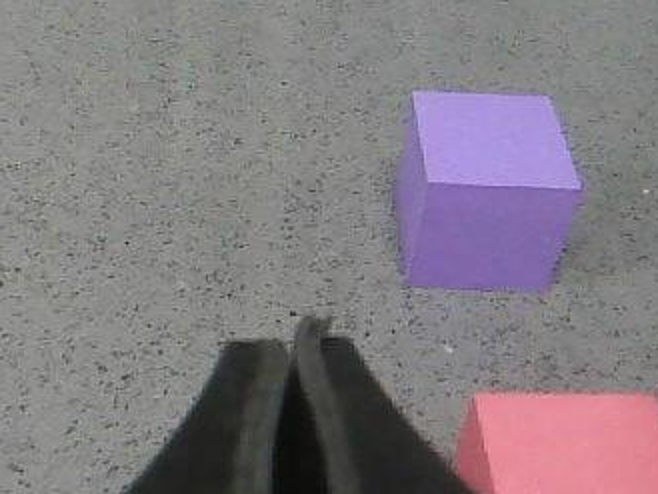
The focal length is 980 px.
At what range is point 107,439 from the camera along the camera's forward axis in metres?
0.358

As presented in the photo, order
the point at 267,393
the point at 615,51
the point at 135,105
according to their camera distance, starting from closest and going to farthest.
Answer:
the point at 267,393
the point at 135,105
the point at 615,51

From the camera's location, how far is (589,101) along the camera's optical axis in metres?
0.531

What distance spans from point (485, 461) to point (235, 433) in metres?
0.217

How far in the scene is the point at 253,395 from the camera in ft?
0.338

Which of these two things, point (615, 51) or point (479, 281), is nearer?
point (479, 281)

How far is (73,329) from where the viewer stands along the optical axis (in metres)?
0.392

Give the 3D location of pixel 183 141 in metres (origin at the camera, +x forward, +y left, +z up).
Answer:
(0.480, 0.072, 0.052)

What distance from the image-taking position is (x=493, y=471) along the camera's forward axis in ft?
0.963

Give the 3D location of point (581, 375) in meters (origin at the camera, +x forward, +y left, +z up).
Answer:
(0.397, -0.099, -0.050)

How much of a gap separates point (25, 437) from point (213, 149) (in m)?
0.176

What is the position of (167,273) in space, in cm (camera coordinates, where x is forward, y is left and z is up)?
(41.6, 6.9, -1.1)

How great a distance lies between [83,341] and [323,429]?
0.309 metres

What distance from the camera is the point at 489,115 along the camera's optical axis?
1.362ft

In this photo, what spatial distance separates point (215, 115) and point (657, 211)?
0.220 m

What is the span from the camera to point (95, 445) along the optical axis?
35.5cm

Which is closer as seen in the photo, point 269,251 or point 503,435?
point 503,435

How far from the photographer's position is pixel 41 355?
38.2cm

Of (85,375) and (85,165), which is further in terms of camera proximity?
(85,165)

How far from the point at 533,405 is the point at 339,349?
0.682 feet

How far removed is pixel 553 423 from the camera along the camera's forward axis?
307mm

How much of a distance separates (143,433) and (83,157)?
0.161 metres

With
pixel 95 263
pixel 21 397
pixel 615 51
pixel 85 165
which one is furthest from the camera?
pixel 615 51
